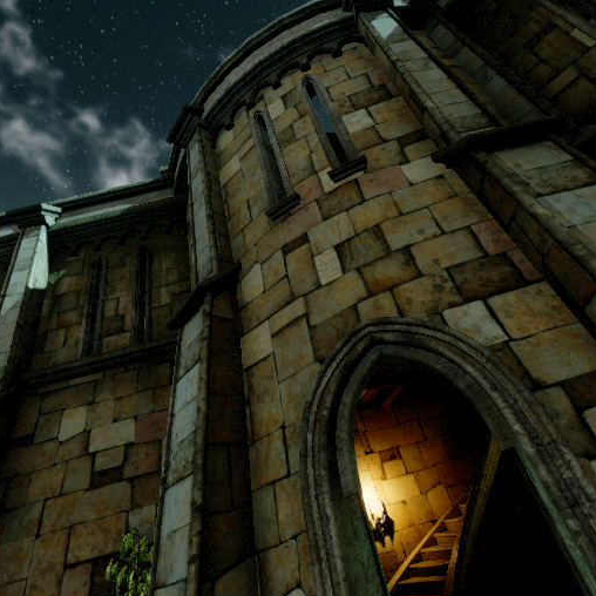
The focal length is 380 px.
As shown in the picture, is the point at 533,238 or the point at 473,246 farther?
the point at 473,246

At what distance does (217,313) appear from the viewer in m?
4.84

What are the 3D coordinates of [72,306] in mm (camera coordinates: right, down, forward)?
(-4574, 148, 7637)

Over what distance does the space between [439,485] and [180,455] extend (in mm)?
9314

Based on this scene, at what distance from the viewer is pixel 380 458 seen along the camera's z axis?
1127 cm

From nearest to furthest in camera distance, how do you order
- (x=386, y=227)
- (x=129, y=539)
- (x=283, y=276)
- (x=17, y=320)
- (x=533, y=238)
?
1. (x=533, y=238)
2. (x=386, y=227)
3. (x=283, y=276)
4. (x=129, y=539)
5. (x=17, y=320)

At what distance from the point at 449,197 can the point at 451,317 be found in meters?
1.54

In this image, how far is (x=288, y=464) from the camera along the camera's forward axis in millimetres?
3663

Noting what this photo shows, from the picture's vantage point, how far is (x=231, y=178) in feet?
20.9

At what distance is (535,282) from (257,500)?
331 cm

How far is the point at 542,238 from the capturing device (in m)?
3.21

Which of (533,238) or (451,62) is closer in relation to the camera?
(533,238)

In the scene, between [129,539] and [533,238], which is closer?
[533,238]

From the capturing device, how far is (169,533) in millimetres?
3684

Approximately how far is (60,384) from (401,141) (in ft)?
22.5

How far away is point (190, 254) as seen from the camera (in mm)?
7711

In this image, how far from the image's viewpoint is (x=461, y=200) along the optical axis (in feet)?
13.5

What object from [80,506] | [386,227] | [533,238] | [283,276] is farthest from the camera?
[80,506]

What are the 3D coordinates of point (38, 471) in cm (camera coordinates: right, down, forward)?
(-392, 258, 587)

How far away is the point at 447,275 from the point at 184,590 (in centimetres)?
351

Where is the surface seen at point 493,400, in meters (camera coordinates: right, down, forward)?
(1.50, 0.78, 2.95)

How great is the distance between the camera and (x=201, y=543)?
3.25m

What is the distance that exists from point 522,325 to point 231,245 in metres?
4.05
